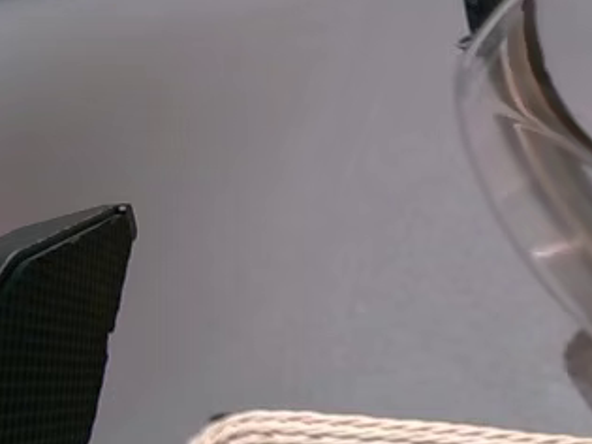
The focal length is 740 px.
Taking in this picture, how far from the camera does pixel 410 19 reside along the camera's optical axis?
143.6cm

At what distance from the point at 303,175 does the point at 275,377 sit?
380mm

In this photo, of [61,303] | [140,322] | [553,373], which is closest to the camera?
[61,303]

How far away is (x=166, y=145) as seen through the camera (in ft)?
4.767

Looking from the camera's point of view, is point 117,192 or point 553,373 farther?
point 117,192

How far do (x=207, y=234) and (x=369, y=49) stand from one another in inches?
19.45

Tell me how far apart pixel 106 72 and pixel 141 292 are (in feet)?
2.542

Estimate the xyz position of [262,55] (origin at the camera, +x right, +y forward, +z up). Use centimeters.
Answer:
(-7.1, 155.9, 35.3)

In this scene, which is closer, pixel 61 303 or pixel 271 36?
pixel 61 303

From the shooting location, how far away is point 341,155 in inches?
48.15

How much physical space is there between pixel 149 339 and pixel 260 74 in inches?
24.85

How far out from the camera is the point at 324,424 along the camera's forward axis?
401 millimetres

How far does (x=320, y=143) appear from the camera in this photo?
1265 millimetres

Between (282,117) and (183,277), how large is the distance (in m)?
0.370

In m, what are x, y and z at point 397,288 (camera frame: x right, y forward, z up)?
(0.135, 0.981, -0.088)

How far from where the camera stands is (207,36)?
1.715m

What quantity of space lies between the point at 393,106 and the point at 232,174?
1.002ft

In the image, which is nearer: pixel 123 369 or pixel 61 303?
pixel 61 303

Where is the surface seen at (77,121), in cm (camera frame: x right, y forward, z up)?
(-47.1, 165.4, 22.2)

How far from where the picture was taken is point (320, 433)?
15.73 inches

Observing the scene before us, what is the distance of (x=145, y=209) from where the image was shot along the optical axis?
1.328m

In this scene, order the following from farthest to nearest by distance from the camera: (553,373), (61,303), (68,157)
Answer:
(68,157)
(553,373)
(61,303)

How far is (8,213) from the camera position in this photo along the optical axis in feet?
4.912
